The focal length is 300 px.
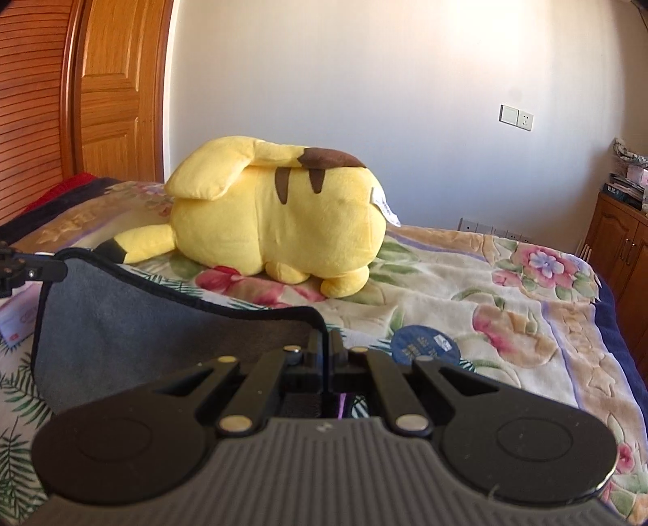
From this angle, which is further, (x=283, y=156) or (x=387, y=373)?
(x=283, y=156)

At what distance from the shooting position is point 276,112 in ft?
4.553

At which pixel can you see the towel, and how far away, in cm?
[133,328], 17.9 cm

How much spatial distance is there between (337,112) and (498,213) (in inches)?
36.64

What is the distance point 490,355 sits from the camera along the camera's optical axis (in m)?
0.367

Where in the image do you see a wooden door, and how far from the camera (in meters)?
(116,90), 1.078 meters

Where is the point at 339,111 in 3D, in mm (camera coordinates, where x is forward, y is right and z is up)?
(1309, 62, 745)

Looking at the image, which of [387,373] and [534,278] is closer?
[387,373]

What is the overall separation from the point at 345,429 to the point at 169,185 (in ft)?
1.598

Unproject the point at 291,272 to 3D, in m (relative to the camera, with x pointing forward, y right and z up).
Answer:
(0.480, -0.056, -0.010)

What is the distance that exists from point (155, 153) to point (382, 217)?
1.698 meters

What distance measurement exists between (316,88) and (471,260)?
3.787 feet

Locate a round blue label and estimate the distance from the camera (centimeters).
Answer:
(426, 343), 26.7 centimeters

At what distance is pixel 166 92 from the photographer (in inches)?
56.22

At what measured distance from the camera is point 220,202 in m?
0.452

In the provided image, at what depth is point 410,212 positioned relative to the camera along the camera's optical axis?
4.709 ft

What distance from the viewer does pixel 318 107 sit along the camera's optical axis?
1324mm

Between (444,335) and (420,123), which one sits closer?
(444,335)

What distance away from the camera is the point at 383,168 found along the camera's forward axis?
1.379m

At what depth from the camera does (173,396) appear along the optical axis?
0.220 ft
